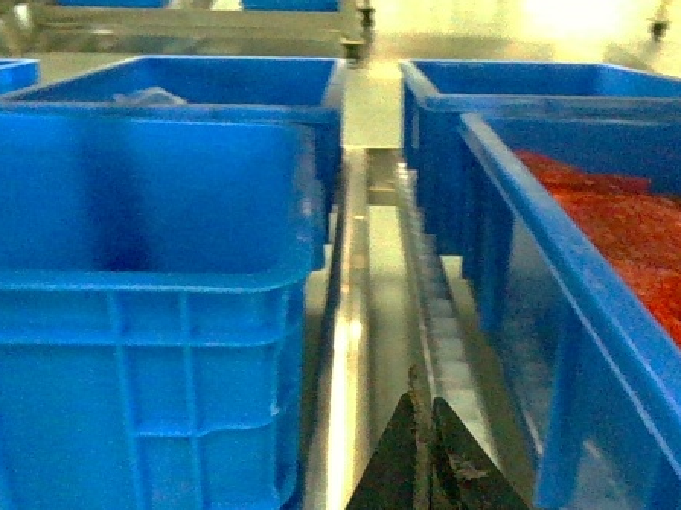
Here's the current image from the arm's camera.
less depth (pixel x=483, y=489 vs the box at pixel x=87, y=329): pixel x=483, y=489
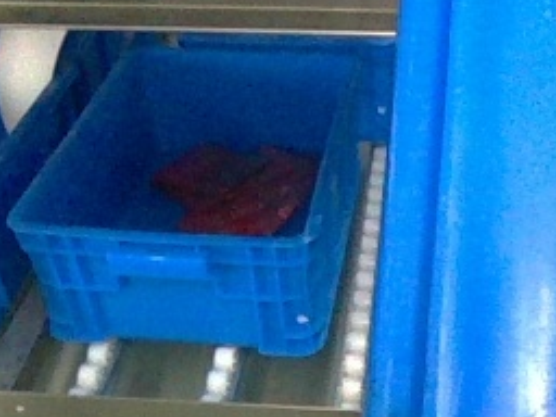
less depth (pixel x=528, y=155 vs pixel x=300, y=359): pixel x=528, y=155
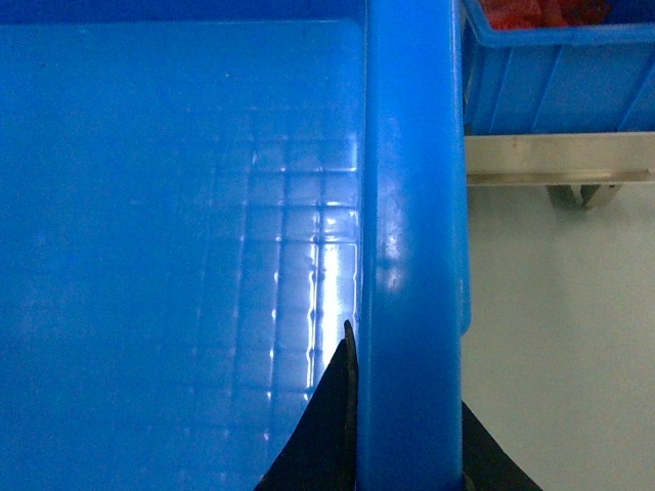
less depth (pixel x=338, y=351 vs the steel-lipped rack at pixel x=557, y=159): pixel x=338, y=351
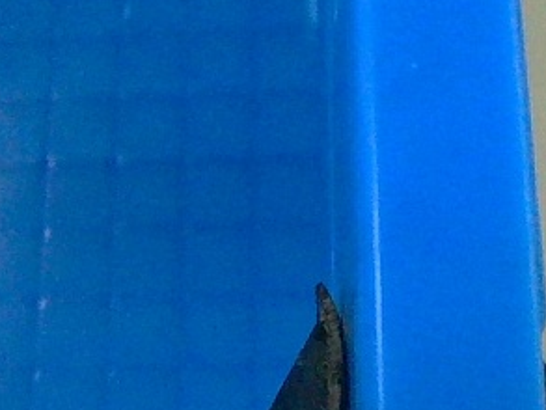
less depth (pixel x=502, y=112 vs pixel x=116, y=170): pixel x=502, y=112
